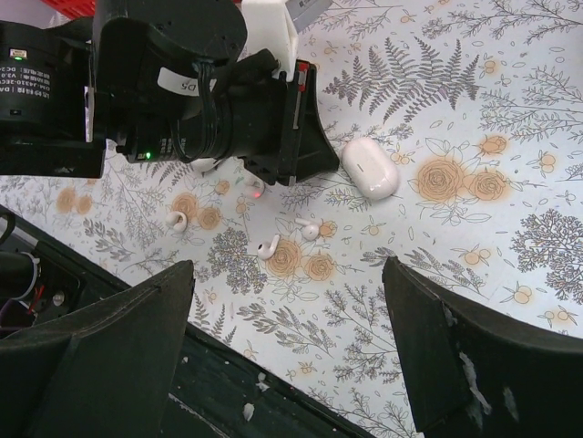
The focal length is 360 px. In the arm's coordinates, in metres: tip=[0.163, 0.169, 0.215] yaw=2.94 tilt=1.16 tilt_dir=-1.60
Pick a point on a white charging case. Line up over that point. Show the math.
White charging case: pixel (367, 163)
Where the gripper would land: (372, 295)
Gap right in the picture ≈ 0.005 m
Gap up in the picture ≈ 0.124 m
Picture right, in the arm's axes = (cos(yaw), sin(yaw)) = (cos(2.94), sin(2.94)) = (-0.980, 0.200)
Picture up, in the arm's axes = (-sin(yaw), cos(yaw)) = (-0.200, -0.980)
Move = gap right × picture right + gap up × picture up = 0.005 × (-0.980, 0.200) + 0.124 × (-0.200, -0.980) = (-0.030, -0.121) m
Target = tip + move = (0.163, 0.169) + (-0.030, -0.121) = (0.133, 0.048) m
Length of the move = √((-0.030)² + (-0.121)²) = 0.125 m
Lined up before moving (within 0.02 m)? 0.125 ≥ 0.02, so no
